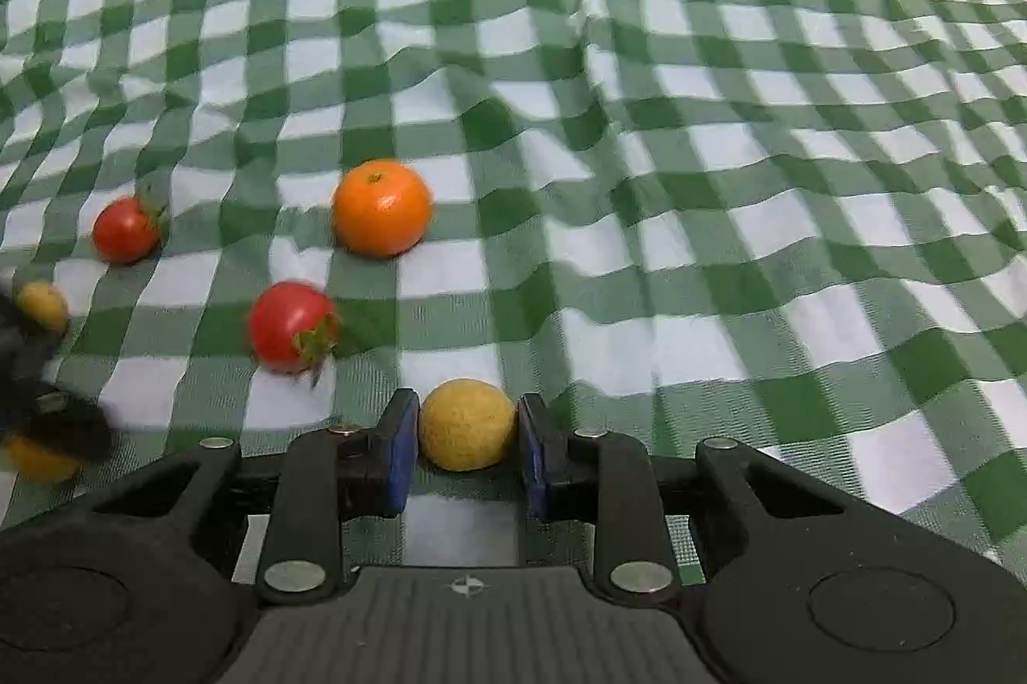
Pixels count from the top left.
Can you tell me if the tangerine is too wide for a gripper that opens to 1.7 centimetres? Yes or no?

Yes.

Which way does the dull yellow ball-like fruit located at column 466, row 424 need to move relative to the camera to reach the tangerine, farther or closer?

Farther.

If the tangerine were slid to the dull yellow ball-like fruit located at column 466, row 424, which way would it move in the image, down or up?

Down.

